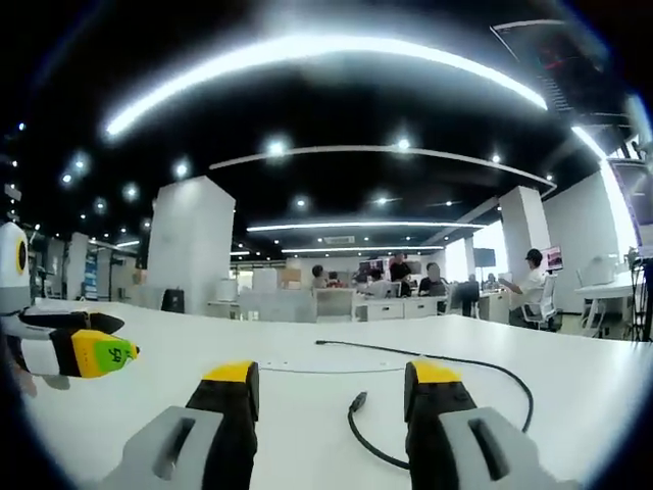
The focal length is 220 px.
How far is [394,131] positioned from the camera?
94.48 inches

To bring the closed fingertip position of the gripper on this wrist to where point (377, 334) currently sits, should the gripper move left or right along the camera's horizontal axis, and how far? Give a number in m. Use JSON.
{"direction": "right", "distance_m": 0.148}

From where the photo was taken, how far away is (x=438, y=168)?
3.105 meters

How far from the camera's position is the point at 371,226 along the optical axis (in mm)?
5196

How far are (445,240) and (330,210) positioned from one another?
336.4cm

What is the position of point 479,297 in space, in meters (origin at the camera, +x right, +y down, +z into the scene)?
(1.585, 0.419, 1.873)

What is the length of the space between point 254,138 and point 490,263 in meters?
4.430

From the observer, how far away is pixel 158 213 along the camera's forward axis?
2434mm

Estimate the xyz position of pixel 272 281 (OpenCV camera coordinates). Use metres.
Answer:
(-0.641, 0.262, 2.374)

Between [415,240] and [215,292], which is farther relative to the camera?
[415,240]

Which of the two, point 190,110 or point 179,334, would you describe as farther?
point 190,110

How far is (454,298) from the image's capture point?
2.038 metres

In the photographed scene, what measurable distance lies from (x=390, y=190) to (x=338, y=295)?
2695mm

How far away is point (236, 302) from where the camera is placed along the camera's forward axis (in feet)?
7.911

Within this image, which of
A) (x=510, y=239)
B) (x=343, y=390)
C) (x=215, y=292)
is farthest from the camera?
(x=510, y=239)

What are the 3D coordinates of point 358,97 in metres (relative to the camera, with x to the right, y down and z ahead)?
(0.318, -1.769, 1.883)

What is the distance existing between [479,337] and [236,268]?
18.897ft

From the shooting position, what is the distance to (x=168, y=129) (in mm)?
1889

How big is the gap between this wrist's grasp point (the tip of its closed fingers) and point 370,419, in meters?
0.157

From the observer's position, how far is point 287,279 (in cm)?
310.5

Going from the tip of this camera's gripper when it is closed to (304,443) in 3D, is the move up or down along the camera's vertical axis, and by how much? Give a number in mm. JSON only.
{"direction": "down", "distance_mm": 131}

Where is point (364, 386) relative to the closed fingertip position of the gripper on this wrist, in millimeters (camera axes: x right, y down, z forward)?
(44, 148, 168)

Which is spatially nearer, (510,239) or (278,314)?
(278,314)

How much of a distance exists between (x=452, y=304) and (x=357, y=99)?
2.502m

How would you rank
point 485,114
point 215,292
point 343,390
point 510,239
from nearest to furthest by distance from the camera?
point 343,390, point 485,114, point 215,292, point 510,239

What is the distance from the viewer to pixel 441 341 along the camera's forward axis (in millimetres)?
507

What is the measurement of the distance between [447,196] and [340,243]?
2821 millimetres
